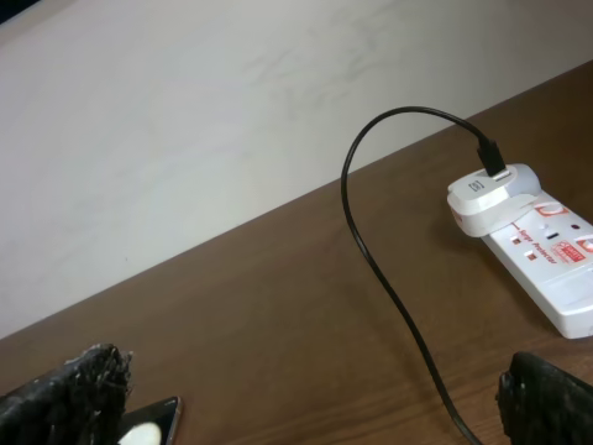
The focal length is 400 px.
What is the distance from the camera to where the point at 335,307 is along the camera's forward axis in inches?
15.03

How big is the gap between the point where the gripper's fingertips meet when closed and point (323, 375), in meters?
0.243

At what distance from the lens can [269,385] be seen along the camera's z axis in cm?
34.0

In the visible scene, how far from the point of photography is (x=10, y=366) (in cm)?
62.4

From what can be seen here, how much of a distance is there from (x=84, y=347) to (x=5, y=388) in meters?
0.128

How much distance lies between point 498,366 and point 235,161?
0.456 metres

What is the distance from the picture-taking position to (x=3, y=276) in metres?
0.680

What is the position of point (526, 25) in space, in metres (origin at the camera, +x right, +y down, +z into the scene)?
(0.319, -0.273, 0.533)

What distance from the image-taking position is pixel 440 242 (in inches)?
15.17

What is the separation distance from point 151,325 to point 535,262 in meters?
0.447

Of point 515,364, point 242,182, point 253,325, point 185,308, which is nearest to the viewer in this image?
point 515,364

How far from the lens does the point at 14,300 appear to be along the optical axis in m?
0.703

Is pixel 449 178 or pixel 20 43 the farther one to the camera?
pixel 20 43

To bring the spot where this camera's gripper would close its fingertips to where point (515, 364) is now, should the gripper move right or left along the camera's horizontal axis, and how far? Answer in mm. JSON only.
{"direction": "right", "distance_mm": 46}

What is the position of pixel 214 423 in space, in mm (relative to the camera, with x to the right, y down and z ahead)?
(-68, 166, 335)

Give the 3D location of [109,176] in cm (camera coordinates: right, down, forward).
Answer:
(-27.8, -6.9, 61.0)

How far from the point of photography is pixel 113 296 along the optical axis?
26.09 inches

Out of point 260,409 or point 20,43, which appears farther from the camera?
point 20,43

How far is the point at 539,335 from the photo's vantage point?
0.259 m

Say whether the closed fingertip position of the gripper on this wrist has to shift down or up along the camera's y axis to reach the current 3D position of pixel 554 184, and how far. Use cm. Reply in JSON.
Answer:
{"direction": "up", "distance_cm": 7.1}

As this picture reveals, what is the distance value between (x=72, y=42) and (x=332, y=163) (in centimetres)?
38.3

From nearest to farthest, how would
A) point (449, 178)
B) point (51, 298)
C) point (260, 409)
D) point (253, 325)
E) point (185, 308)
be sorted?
1. point (260, 409)
2. point (253, 325)
3. point (449, 178)
4. point (185, 308)
5. point (51, 298)

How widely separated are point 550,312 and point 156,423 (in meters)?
0.333

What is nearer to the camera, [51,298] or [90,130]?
[90,130]

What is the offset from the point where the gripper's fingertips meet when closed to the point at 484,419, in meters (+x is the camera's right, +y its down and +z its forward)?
(0.108, 0.083, 0.138)

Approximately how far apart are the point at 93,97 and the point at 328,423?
514 mm

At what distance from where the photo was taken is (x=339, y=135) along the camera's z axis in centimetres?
59.4
